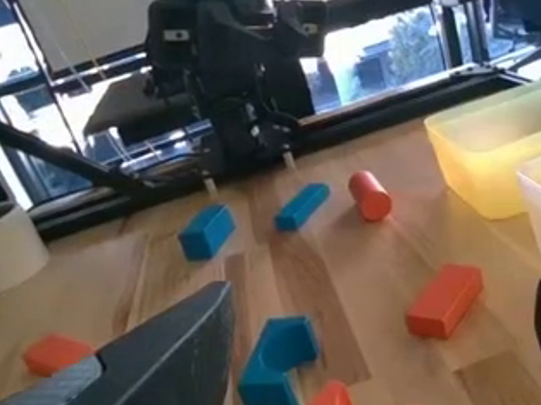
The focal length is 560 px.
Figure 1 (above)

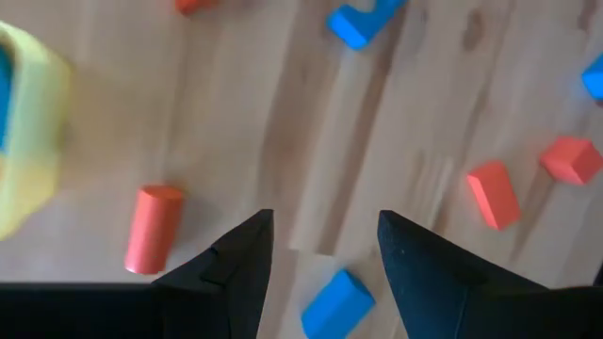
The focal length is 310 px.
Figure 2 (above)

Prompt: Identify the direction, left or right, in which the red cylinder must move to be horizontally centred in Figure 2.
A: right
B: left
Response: A

